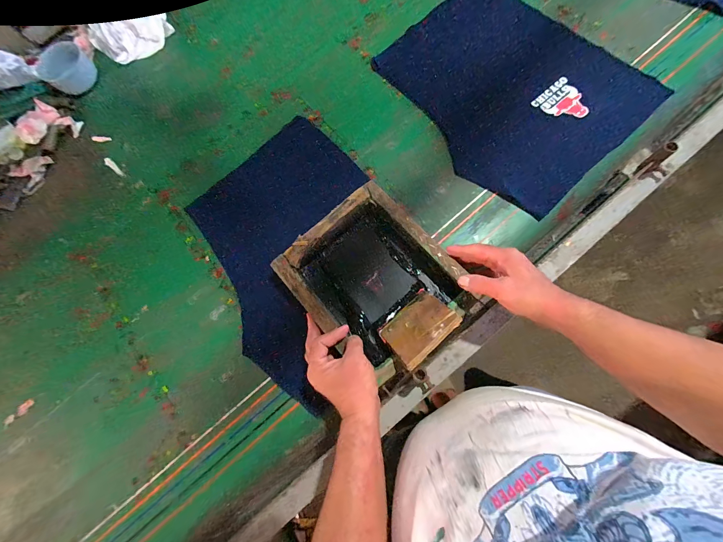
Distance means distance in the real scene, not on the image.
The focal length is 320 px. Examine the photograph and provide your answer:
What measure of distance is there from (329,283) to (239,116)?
0.443 meters

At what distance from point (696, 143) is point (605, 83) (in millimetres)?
189

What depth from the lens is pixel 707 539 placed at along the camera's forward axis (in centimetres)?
17.6

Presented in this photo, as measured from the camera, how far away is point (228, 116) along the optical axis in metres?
0.689

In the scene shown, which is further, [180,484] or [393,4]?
[393,4]

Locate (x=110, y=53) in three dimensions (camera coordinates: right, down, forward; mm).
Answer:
(-600, -519, 753)

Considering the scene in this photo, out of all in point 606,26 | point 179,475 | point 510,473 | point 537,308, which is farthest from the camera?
point 606,26

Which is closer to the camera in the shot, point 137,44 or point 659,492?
point 659,492

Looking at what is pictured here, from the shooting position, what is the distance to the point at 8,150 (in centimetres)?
68.3

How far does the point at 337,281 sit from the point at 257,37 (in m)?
0.592

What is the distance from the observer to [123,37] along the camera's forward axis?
746mm

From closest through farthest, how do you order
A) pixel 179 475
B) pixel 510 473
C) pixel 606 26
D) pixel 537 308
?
pixel 510 473
pixel 537 308
pixel 179 475
pixel 606 26

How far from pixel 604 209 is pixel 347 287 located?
0.463m

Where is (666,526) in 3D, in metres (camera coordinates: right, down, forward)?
(0.184, 0.154, 0.190)

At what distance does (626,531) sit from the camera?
199 mm

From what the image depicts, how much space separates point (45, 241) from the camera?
0.708 meters

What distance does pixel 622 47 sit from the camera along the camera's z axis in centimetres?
58.3

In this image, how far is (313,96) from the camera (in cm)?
67.0

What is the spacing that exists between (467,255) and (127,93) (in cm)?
83.9

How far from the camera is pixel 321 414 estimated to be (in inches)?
20.85

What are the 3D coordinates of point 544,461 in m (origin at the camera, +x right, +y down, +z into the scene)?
(0.160, 0.166, 0.276)

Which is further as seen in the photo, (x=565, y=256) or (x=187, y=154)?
(x=187, y=154)

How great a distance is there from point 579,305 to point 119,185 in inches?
34.50
